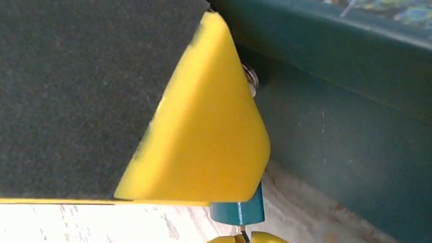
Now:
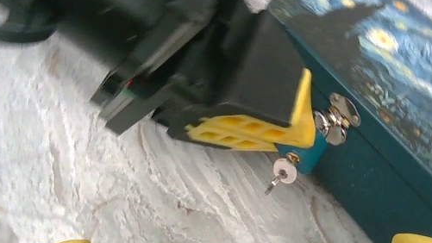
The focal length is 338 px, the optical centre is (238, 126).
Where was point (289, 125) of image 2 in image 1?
moved
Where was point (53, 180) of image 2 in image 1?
out of view
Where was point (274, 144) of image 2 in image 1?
moved
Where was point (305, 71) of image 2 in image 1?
moved
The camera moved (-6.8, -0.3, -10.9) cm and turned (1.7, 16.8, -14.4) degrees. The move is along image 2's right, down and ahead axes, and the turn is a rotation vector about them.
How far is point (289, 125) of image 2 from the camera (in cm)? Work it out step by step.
Match in image 1: it moved, so can't triangulate
Estimated depth ≈ 15.1 cm
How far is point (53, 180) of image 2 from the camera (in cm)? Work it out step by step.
Match in image 1: out of view, so can't triangulate
Estimated depth ≈ 21.4 cm
